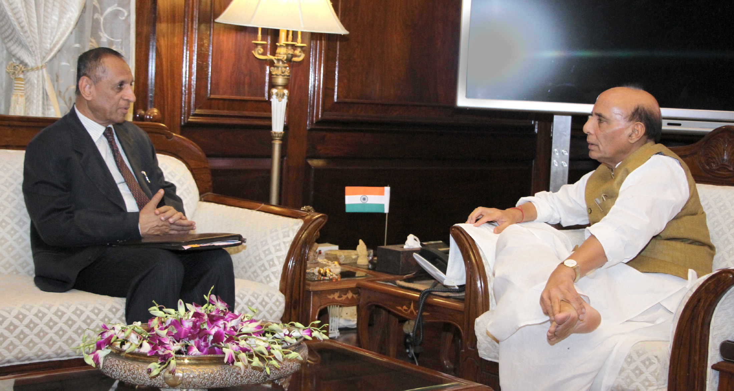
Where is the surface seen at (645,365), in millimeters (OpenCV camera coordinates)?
(690, 423, 1755)

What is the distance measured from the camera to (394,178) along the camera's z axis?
4.07 m

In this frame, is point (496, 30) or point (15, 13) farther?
point (496, 30)

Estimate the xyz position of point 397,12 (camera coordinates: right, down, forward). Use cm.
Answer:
(17, -102, 395)

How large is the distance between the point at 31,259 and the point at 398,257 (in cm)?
129

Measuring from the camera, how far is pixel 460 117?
4.26 meters

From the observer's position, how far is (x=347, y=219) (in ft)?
12.9

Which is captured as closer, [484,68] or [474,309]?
[474,309]

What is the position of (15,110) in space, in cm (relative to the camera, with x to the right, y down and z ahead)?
(-135, -33, 271)

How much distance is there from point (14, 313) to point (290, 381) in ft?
2.83

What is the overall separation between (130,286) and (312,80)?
6.24 feet

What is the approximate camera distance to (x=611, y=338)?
184 centimetres

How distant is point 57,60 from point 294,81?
116 cm

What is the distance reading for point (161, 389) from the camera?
1353 mm

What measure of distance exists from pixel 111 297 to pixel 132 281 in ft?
0.33

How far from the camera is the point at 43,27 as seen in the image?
9.19 ft

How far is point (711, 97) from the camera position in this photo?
3660 millimetres

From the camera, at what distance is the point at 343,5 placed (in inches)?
147

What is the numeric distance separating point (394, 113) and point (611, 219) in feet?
7.10

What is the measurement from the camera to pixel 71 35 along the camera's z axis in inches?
114

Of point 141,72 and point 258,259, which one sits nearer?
point 258,259

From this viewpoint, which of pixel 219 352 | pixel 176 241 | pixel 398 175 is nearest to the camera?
pixel 219 352

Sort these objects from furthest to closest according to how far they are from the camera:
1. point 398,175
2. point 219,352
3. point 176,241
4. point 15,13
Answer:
point 398,175 > point 15,13 > point 176,241 > point 219,352
